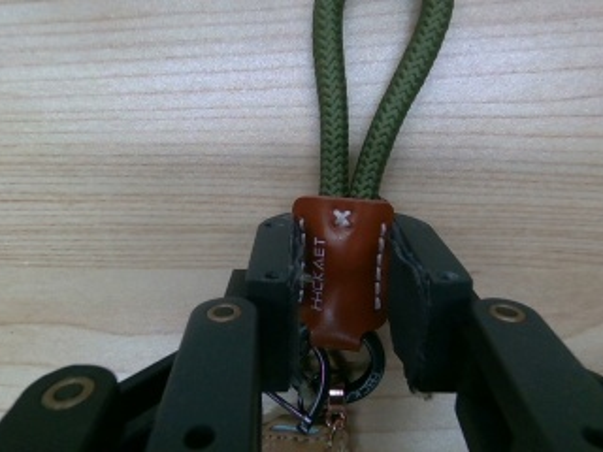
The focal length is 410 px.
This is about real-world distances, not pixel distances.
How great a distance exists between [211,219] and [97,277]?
37 millimetres

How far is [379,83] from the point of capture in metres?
0.10

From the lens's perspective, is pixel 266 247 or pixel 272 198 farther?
pixel 272 198

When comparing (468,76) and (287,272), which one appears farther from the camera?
(468,76)

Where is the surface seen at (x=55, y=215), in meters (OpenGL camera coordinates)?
(-0.067, 0.003, -0.112)

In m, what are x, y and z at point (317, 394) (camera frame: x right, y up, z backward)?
(0.004, -0.037, -0.091)

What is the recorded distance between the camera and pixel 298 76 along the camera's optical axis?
10.3 centimetres

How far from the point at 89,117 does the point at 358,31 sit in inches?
2.86

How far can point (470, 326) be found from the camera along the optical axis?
0.223 ft

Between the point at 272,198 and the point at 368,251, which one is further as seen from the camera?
the point at 272,198

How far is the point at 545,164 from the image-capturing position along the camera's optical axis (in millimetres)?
103

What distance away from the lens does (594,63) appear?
0.10 meters

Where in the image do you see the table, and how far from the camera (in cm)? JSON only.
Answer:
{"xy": [97, 142], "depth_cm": 10.8}

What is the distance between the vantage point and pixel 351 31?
0.330ft

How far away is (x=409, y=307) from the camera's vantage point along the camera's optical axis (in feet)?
0.25

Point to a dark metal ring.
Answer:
(360, 371)

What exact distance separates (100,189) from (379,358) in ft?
0.28

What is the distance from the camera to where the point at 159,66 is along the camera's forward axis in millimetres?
104

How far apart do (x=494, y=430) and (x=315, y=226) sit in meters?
0.05
